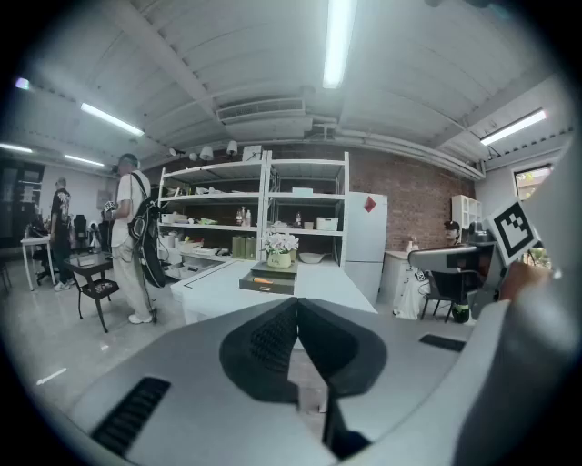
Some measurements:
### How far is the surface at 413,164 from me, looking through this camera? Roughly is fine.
Somewhere near 2.0 metres.

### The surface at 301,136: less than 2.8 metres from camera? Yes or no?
yes

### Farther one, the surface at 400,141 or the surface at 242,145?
I think the surface at 242,145.

